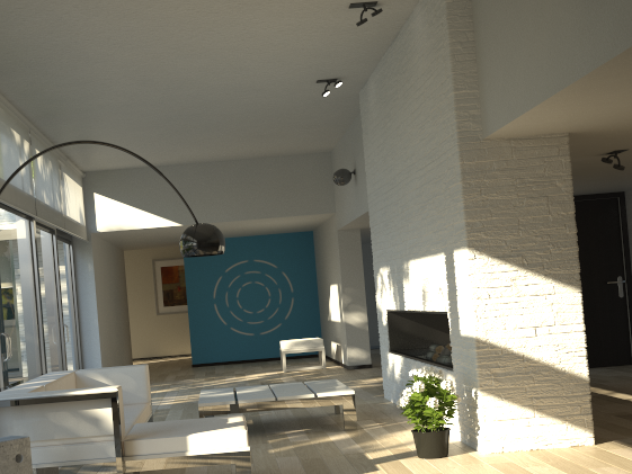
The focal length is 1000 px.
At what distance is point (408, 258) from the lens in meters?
8.21

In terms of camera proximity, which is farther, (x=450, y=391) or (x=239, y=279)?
(x=239, y=279)

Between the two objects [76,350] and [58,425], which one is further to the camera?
[76,350]

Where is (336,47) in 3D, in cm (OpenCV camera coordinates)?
(16, -152, 822)

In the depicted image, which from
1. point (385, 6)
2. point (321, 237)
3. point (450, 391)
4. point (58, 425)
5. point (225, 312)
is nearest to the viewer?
point (58, 425)

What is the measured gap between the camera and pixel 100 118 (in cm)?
1012

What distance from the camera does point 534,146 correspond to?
6430mm

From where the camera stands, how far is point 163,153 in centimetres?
1280

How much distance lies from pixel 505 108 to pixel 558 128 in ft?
1.75

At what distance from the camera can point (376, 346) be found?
18.5 meters

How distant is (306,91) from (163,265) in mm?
11767

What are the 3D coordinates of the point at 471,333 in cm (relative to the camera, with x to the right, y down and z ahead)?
(97, 61, 636)

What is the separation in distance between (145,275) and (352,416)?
45.1ft

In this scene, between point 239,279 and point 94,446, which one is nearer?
point 94,446

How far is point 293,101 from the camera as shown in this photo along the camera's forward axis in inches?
404

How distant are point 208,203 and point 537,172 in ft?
26.3

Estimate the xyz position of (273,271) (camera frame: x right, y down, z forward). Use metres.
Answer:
(-0.75, 0.61, 17.36)

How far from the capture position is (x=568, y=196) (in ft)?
21.1

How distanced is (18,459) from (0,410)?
0.48 meters

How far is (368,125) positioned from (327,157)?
4.41 meters

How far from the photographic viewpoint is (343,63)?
8.80 meters

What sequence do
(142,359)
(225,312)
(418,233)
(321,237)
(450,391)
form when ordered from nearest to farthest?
(450,391)
(418,233)
(321,237)
(225,312)
(142,359)

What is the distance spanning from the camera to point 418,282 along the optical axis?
7.87 metres
